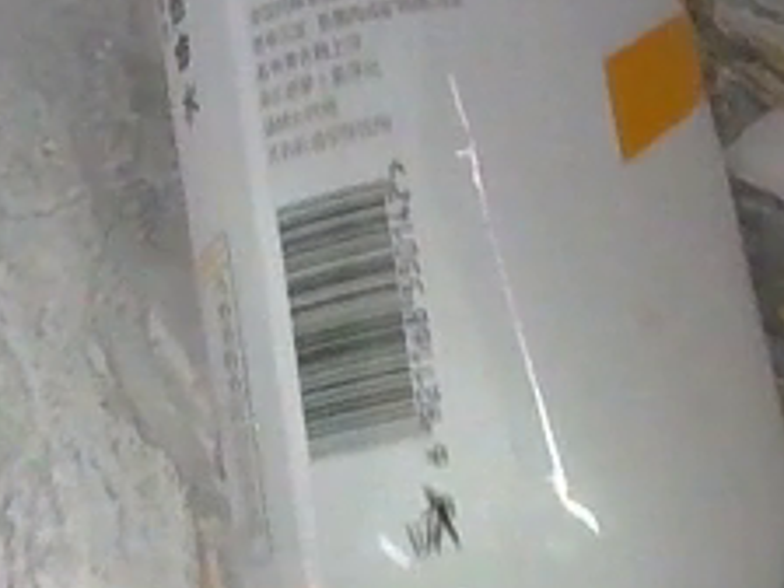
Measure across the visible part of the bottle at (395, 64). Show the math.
True size ≈ 6.1 cm
Edges: (173, 102), (687, 16)
Size in pixels = √((687 − 173)² + (102 − 16)²) = 521 px
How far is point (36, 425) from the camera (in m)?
0.221
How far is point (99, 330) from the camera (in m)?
0.221
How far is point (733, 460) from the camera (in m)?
0.146
